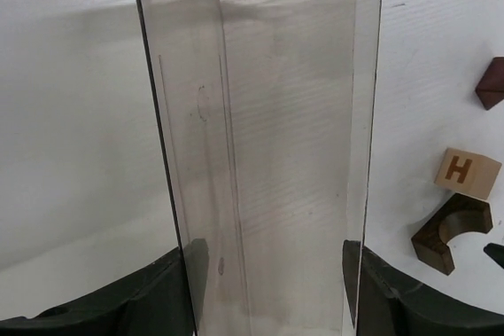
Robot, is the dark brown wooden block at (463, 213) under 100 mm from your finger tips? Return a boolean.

False

